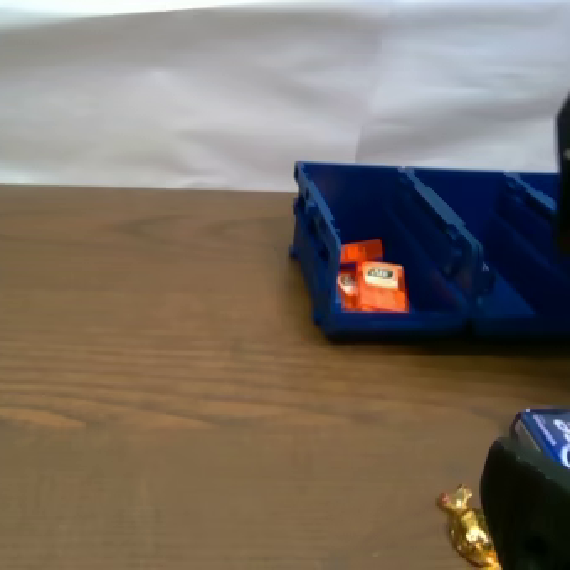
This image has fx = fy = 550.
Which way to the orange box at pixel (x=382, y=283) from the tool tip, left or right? Right
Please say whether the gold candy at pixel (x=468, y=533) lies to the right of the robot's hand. Yes
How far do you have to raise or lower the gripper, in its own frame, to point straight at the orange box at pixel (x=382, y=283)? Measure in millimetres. Down 119 millimetres
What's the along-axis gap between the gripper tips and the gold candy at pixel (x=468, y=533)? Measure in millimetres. 119 millimetres
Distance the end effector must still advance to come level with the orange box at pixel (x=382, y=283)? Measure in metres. 0.298 metres
